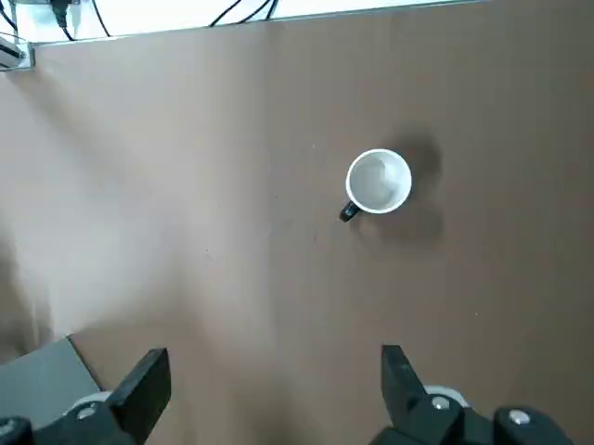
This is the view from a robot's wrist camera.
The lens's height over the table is 62.1 cm.
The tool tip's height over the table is 46.9 cm.
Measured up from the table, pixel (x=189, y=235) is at 0.0 cm.
